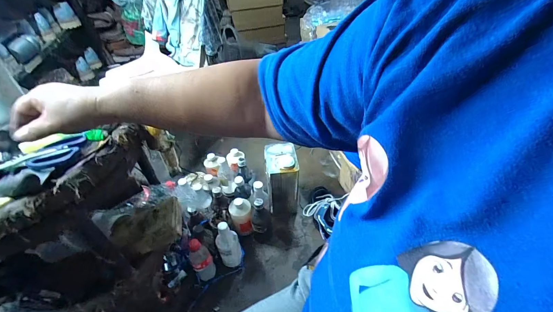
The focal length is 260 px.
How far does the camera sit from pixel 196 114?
12.05 inches

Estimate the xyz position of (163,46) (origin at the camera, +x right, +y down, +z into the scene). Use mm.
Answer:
(-535, -516, 1221)

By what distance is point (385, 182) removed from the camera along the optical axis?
0.173 m

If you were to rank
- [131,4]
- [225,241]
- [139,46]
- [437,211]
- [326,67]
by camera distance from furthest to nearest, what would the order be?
[139,46]
[131,4]
[225,241]
[326,67]
[437,211]

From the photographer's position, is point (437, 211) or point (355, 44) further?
point (355, 44)

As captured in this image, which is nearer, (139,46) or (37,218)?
(37,218)

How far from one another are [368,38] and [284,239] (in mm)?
819

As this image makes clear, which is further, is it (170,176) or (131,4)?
(131,4)

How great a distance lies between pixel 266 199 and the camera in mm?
943

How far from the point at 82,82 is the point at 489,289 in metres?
1.619

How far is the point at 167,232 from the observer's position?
55.0cm

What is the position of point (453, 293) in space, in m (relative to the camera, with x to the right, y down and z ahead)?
(0.094, 0.074, 0.142)

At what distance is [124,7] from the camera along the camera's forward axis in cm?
145.5

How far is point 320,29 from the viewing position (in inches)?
44.14

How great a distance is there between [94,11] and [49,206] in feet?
5.135

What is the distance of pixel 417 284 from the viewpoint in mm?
151

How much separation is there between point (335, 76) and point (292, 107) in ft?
0.200

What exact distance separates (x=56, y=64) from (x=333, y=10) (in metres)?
1.283

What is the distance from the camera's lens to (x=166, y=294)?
731 millimetres

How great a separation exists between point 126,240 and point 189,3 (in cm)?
94.4

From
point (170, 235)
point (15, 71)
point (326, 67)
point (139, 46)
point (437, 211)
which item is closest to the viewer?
point (437, 211)

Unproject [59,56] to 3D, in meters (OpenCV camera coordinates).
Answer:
(-1.004, -0.458, 1.173)

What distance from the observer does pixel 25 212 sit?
34.0 cm
